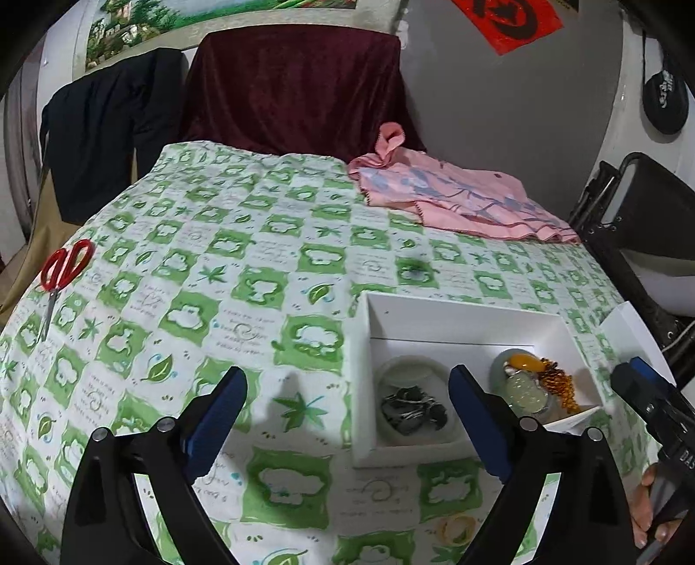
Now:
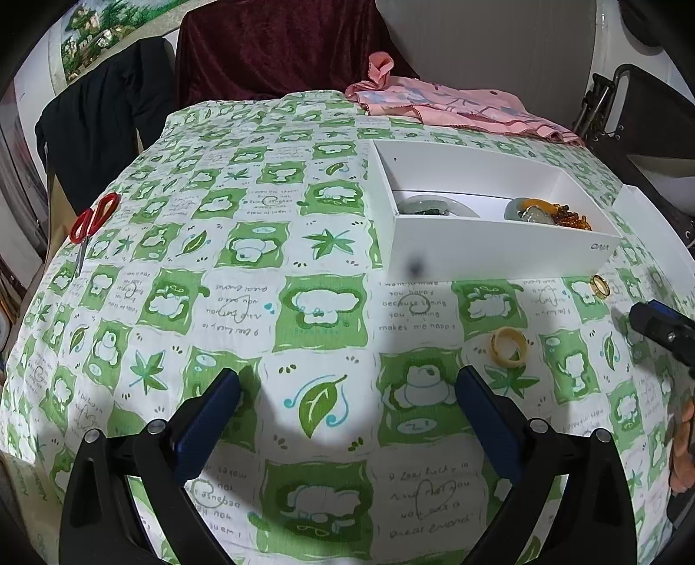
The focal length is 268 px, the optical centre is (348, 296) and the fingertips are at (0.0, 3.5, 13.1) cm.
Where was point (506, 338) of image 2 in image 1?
[458, 519]
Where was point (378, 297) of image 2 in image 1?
[343, 483]
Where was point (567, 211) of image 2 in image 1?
[555, 367]
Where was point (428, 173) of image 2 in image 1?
[417, 324]
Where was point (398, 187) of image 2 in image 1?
[383, 334]
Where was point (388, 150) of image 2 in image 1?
[381, 304]
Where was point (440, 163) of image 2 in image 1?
[431, 317]
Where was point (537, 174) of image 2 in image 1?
[530, 324]
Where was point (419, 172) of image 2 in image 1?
[408, 324]
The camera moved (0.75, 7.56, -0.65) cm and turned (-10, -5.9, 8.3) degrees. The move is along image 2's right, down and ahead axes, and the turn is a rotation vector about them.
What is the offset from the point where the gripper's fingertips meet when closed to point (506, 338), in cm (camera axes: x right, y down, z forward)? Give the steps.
Same point in image 1: (458, 519)
Lens distortion: too large to triangulate
Depth ≈ 12.2 cm
Right of the camera ≈ 8.2 cm
Down from the camera ≈ 2.2 cm
From the fingertips = (right, down, depth) − fingertips = (8.2, 2.2, 12.2) − (0.0, 3.5, 13.1) = (8.2, -1.3, -0.9) cm
Is that point where the fingertips would close? no
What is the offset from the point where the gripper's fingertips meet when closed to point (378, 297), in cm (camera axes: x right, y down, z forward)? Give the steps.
Same point in image 1: (343, 483)
Lens distortion: too large to triangulate
Depth ≈ 13.8 cm
Right of the camera = (x − centre x) × depth / focal length = (378 − 348) × 13.8 / 268 = 1.5 cm
Down from the camera = (y − centre y) × depth / focal length = (297 − 296) × 13.8 / 268 = 0.1 cm
From the fingertips = (right, down, depth) − fingertips = (1.5, 0.1, 13.8) − (0.0, 3.5, 13.1) = (1.5, -3.4, 0.7) cm
Is that point where the fingertips would close? no
